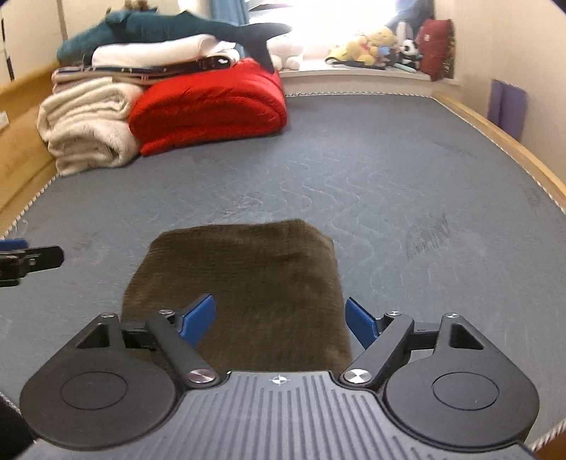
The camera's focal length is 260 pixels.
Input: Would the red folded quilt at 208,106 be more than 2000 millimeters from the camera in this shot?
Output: nope
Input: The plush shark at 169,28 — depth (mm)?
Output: about 759 millimeters
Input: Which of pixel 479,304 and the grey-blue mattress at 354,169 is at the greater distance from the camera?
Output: the grey-blue mattress at 354,169
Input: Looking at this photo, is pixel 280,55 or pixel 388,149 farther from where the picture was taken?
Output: pixel 280,55
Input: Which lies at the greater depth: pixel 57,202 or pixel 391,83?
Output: pixel 391,83
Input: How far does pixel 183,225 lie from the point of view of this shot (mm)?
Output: about 611 millimeters
